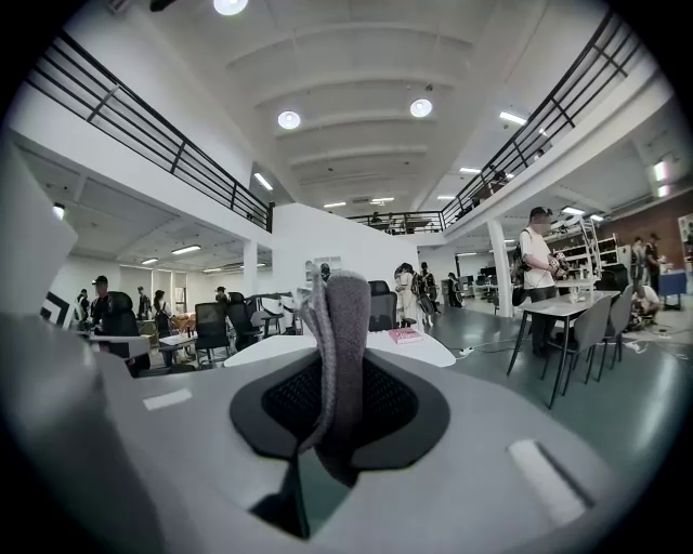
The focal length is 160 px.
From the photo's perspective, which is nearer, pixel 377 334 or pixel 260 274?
pixel 377 334

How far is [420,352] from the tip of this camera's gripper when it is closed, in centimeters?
83.9

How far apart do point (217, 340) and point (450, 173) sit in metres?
9.22

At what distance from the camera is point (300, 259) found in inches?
169.42

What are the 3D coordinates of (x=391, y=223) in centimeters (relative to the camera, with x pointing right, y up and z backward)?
(181.0, 180.8, -608.1)

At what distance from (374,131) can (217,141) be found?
499.5 cm

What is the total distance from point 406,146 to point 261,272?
308.38 inches

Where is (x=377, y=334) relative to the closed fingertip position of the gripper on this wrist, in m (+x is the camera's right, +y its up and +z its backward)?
(0.249, -0.429, -1.045)

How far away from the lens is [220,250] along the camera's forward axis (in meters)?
4.45

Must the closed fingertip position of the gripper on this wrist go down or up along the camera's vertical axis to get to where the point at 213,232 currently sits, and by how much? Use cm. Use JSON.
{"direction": "up", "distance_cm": 96.5}

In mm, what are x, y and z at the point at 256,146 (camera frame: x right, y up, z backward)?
(-2635, 3675, -3823)

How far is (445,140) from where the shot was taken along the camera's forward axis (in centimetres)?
435.5

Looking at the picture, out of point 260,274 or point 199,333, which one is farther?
point 260,274

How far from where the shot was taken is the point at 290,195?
6436mm

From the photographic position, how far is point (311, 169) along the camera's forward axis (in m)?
6.42

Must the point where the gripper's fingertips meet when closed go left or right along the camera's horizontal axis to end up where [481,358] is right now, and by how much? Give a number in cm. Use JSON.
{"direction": "right", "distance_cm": 181.6}

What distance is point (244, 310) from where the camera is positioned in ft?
7.07

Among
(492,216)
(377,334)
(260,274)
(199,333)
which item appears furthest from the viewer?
(260,274)

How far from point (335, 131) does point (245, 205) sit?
4.09m

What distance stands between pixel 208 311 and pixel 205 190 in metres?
2.25

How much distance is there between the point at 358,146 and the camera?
5.46m

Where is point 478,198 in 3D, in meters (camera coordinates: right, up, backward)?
(4.025, 2.159, -3.895)

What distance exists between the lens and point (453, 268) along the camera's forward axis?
645.2 cm

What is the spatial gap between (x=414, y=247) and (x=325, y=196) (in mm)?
6074

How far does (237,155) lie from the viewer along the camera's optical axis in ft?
10.54

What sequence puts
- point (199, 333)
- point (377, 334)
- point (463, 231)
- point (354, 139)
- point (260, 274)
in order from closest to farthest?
1. point (377, 334)
2. point (199, 333)
3. point (463, 231)
4. point (354, 139)
5. point (260, 274)

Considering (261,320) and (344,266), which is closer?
(261,320)
